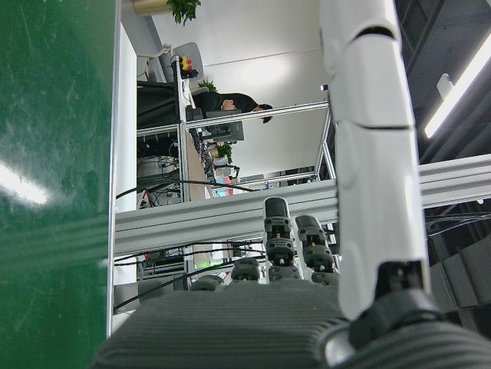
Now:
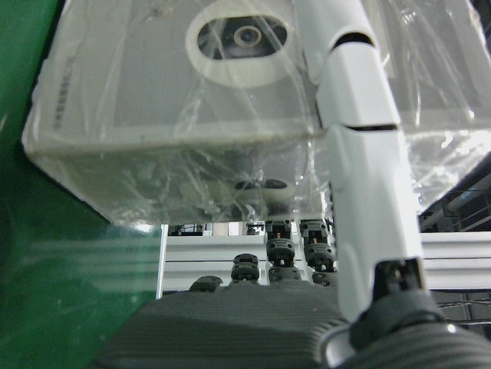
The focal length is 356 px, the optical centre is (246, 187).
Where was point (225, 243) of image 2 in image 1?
[169, 210]
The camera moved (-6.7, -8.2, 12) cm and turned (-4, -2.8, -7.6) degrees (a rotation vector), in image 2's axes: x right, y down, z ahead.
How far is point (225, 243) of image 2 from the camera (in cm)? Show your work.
In image 1: (169, 210)
Lens distortion: small
With the camera's turn undone = (169, 210) rotated by (4, 2.8, 7.6) degrees = (186, 176)
Shift in y = 176 - 243 = -67 px
Pixels from centre = 176 - 187 = -11 px
Depth = (focal length * move down - pixels from centre * move ahead) / shift = (356 * (-8.2) - (-11) * 12) / (-67) = (-2919.2 - (-132)) / (-67) = -2787.2 / (-67) = 41.6 cm
